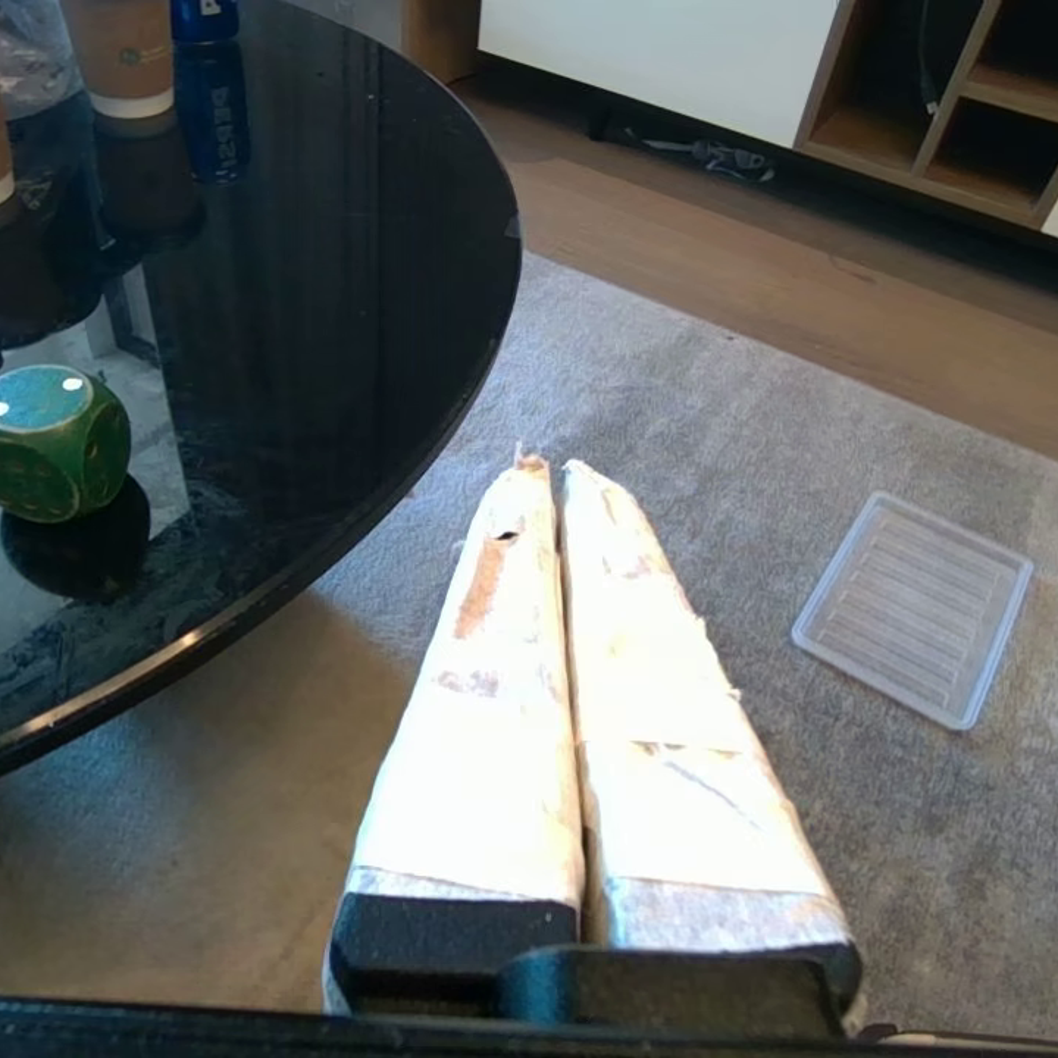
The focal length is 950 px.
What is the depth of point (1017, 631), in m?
1.001
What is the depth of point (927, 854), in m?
0.820
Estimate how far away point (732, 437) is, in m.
1.182
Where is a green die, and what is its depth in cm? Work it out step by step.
Location: (46, 428)
Edge pixels: (47, 365), (47, 522)
Size in pixels = 522 - 365 = 157 px
Actual size ≈ 6.7 cm
Depth = focal length × actual size / size in pixels = 950 × 6.7 / 157 = 40.5 cm
